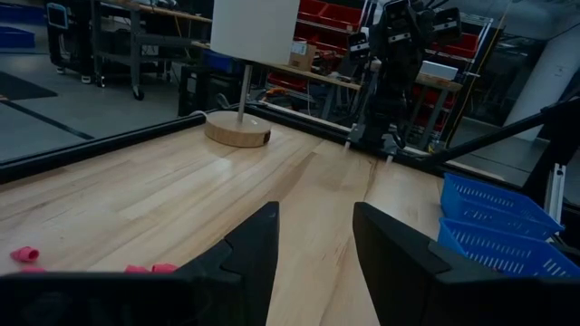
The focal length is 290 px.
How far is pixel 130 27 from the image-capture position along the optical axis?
10.383 ft

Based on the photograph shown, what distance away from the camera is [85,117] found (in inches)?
99.69

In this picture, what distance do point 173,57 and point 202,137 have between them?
150.96 inches

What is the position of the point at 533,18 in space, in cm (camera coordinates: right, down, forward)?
(305.1, -186.4, 367.6)

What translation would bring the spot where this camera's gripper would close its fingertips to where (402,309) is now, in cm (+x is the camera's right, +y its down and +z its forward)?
(1.7, 1.6, -3.9)

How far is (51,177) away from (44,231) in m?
0.112

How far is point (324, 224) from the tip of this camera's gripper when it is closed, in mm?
307

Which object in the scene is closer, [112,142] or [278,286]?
[278,286]

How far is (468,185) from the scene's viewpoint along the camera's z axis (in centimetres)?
54.2

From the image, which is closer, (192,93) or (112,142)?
(112,142)

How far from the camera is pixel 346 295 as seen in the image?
0.979 feet

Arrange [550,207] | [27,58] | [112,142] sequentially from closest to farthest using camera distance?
1. [112,142]
2. [550,207]
3. [27,58]

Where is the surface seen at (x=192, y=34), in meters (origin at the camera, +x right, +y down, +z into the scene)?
(-1.307, -1.720, 3.830)

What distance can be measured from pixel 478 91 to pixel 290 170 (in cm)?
448.2

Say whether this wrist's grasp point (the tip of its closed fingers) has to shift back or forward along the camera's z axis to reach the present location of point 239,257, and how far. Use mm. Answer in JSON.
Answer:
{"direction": "back", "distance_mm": 46}

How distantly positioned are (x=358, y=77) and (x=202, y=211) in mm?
2912

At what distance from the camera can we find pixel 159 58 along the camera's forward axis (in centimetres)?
367.5

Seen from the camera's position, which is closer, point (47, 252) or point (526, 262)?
point (47, 252)

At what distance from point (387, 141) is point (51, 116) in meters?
2.798

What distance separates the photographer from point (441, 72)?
7.928 ft

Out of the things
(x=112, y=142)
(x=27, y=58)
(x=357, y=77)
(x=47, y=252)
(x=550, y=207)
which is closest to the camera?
(x=47, y=252)

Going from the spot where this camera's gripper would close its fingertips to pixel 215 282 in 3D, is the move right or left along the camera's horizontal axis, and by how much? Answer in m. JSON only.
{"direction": "left", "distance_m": 0.020}

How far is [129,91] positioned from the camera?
3.453 meters

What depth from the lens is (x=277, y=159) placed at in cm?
57.6

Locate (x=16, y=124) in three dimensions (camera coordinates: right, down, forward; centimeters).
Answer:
(-202.7, -30.4, 213.8)

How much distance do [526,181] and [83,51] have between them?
4.197m

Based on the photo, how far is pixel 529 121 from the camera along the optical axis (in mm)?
608
